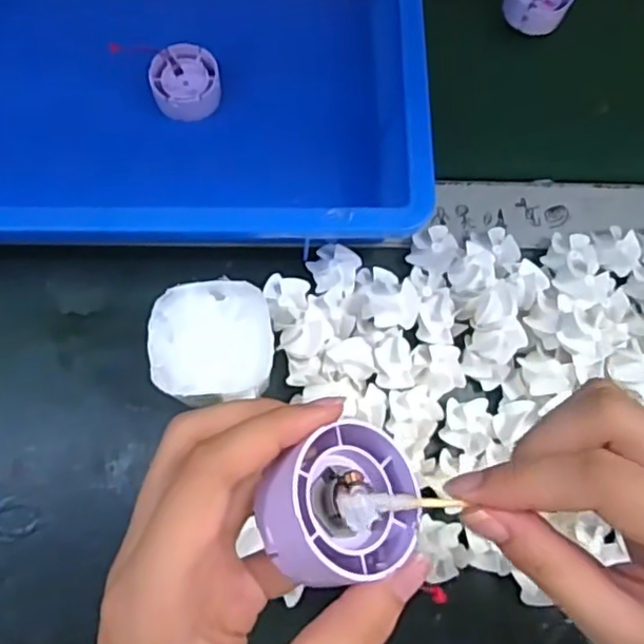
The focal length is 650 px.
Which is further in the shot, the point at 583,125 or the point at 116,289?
the point at 583,125

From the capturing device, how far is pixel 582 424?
0.207 m

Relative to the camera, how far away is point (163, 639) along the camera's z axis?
0.191 metres

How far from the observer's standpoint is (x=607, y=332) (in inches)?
15.08

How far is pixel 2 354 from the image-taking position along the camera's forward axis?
1.336 feet

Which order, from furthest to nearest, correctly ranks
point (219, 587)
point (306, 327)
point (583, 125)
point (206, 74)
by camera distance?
point (583, 125)
point (206, 74)
point (306, 327)
point (219, 587)

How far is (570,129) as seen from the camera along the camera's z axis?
52.6 cm

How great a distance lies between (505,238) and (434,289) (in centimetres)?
6.0

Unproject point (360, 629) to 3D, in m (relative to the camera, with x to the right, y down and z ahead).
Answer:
(0.012, 0.090, 0.208)

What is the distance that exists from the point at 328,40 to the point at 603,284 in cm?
26.2

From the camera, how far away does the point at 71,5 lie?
0.463m

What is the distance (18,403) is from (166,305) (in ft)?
0.413

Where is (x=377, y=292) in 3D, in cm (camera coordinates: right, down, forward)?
(3.4, -2.1, 39.7)

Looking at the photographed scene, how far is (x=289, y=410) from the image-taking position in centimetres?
20.8

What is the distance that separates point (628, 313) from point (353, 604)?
0.287 m

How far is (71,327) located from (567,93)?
0.423 meters

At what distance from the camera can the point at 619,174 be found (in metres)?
0.523

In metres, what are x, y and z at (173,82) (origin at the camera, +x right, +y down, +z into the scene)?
(-0.103, -0.168, 0.430)

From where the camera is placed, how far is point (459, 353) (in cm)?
41.0

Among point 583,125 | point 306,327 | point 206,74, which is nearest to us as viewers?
point 306,327

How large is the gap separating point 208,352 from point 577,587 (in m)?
0.210

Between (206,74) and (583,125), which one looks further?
(583,125)
